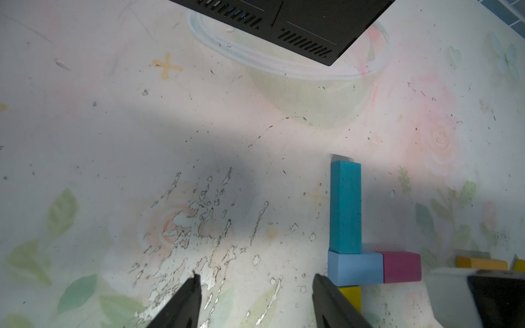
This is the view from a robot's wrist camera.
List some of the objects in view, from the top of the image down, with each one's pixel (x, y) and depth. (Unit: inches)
- black vented metal box: [320, 31]; 7.1 in
- clear plastic container: [306, 90]; 8.1 in
- teal rectangular block: [345, 228]; 7.2 in
- magenta block: [399, 266]; 7.9 in
- light blue block: [367, 268]; 7.3 in
- yellow block: [353, 293]; 7.1 in

